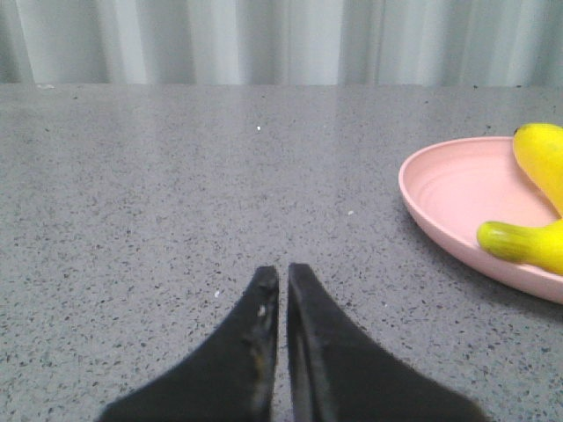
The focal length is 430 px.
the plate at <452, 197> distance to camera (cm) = 31.9
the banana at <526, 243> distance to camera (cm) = 20.4
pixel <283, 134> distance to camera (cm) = 46.0
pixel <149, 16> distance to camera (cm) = 63.1
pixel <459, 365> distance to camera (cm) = 18.9
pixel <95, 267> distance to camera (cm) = 24.8
